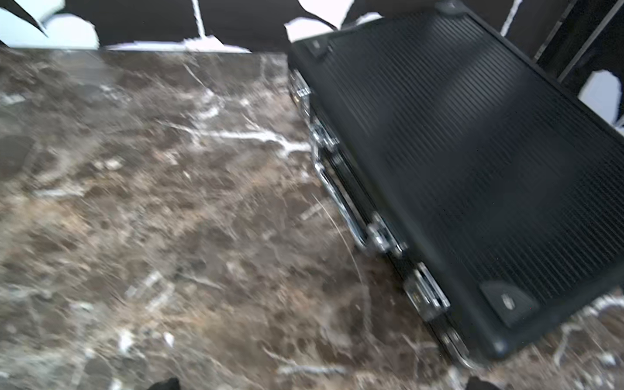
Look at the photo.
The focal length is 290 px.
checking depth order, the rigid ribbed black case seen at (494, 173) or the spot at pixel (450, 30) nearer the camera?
the rigid ribbed black case seen at (494, 173)
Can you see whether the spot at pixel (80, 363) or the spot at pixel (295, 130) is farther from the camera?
the spot at pixel (295, 130)
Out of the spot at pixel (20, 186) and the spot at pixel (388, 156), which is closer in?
the spot at pixel (388, 156)
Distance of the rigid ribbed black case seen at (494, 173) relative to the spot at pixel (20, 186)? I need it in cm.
41.0 cm
